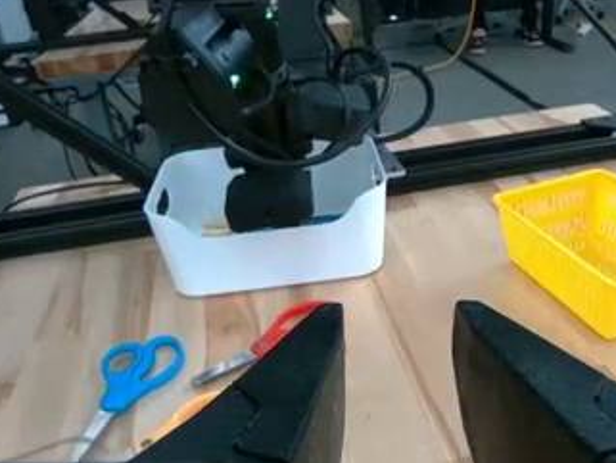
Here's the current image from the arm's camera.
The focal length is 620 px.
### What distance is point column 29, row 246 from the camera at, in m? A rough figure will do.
The camera is 0.63 meters from point column 29, row 246.

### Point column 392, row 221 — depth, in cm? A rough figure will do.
Close to 61 centimeters.

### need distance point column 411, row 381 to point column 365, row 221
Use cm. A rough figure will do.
I get 14 centimeters.

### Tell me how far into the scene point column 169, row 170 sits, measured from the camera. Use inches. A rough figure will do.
23 inches, roughly.

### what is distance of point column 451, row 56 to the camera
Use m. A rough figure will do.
Maybe 4.04 meters.

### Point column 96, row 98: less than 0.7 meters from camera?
No.

